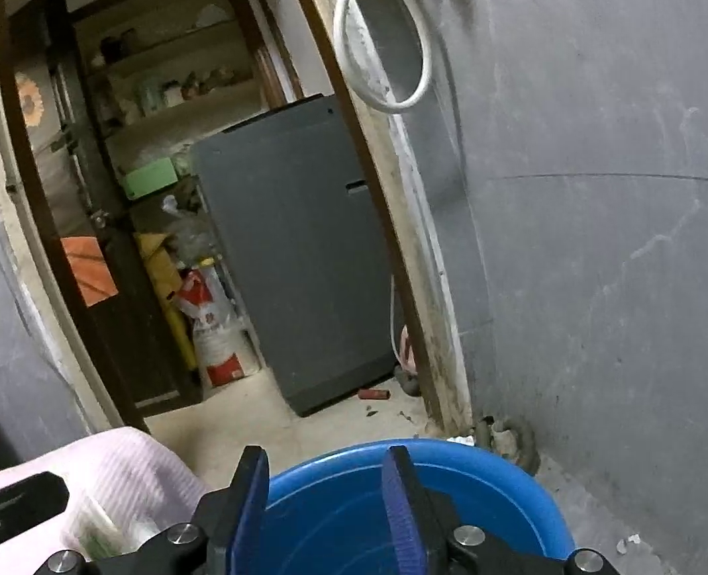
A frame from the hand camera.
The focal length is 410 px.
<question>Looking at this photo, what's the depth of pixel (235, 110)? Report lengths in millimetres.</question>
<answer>Somewhere near 1816 mm.</answer>
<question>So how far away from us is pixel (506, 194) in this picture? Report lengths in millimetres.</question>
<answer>Maybe 651 mm.</answer>
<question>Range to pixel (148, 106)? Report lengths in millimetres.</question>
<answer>The depth is 1676 mm.</answer>
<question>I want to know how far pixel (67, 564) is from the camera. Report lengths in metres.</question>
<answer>Close to 0.052 m.</answer>
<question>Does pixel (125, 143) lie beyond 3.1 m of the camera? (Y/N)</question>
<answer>N.</answer>
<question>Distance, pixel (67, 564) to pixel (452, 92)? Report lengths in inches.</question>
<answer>It comes to 30.9 in.</answer>
